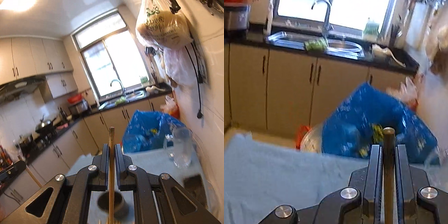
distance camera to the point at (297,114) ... 163.4 centimeters
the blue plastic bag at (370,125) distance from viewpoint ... 87.4 centimeters
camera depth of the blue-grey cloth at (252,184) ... 46.9 centimeters
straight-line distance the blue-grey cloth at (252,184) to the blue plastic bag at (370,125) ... 54.8 centimeters
